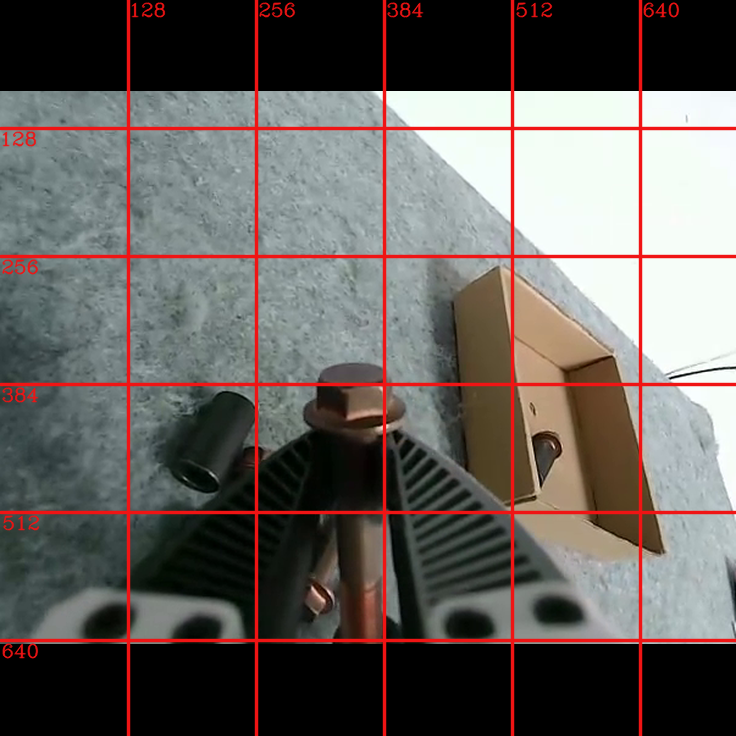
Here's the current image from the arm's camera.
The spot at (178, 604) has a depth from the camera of 7.5 cm.
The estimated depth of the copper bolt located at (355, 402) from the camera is 10.9 cm.
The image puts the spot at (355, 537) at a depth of 11.5 cm.
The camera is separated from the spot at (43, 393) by 16.4 cm.
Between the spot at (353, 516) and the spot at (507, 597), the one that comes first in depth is the spot at (507, 597).
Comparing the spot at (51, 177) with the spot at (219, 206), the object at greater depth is the spot at (219, 206).
